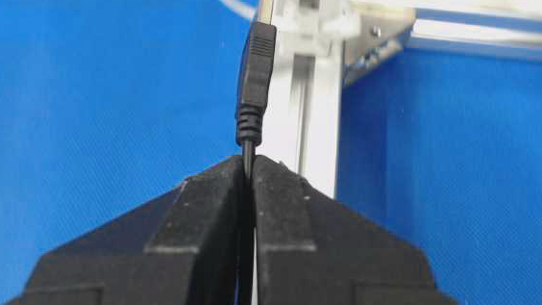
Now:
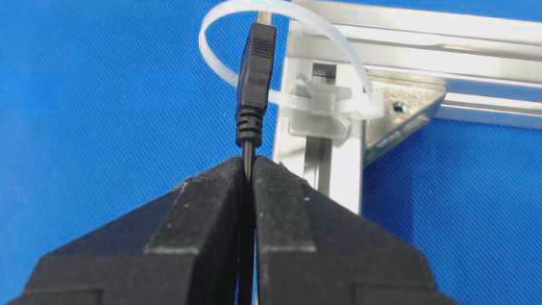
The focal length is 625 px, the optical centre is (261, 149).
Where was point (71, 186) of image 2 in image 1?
[86, 104]
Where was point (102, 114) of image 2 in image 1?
[112, 44]
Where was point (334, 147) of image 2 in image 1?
[318, 65]
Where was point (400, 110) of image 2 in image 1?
[375, 35]
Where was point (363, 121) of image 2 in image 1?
[343, 42]
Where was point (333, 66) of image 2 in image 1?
out of view
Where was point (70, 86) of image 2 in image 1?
[83, 20]
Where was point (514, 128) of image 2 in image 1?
[477, 58]
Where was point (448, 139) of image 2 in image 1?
[419, 66]
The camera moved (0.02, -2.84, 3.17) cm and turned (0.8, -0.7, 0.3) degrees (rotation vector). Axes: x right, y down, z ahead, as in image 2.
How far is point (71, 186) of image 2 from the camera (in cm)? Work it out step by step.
Same point in image 1: (86, 104)
Lens distortion: small
With the camera's turn undone = (86, 104) rotated by (-0.8, 0.7, -0.3) degrees = (94, 114)
Shift in y = 114 − 186 = -72 px
Pixels from centre = 114 − 149 = -35 px
Depth = (focal length × move down − pixels from centre × move ahead) ÷ shift = (625 × (-2.84) − (-35) × 3.17) ÷ (-72) = (-1775 − (-110.95)) ÷ (-72) = -1664.05 ÷ (-72) = 23.1 cm
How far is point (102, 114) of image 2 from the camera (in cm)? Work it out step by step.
Same point in image 1: (112, 44)
Lens distortion: small
With the camera's turn undone = (112, 44) rotated by (-0.8, 0.7, -0.3) degrees = (120, 54)
Shift in y = 54 − 114 = -60 px
Pixels from centre = 54 − 149 = -95 px
Depth = (focal length × move down − pixels from centre × move ahead) ÷ shift = (625 × (-2.84) − (-95) × 3.17) ÷ (-60) = (-1775 − (-301.15)) ÷ (-60) = -1473.85 ÷ (-60) = 24.6 cm
